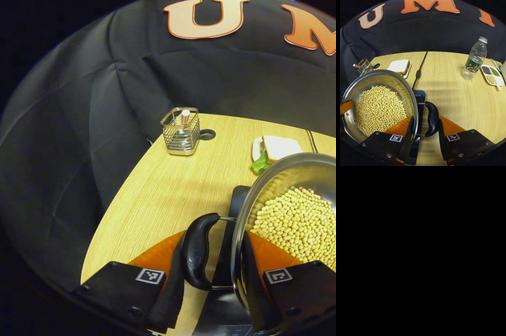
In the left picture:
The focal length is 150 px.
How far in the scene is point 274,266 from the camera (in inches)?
2.44

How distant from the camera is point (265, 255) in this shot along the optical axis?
78mm

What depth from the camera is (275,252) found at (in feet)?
0.257

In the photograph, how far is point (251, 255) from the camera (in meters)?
0.083

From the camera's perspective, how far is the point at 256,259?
0.076m

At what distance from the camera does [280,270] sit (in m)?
0.051

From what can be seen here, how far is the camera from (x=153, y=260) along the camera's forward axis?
0.097m

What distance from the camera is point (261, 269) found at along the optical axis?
6.4 cm

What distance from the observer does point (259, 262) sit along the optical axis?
0.235ft
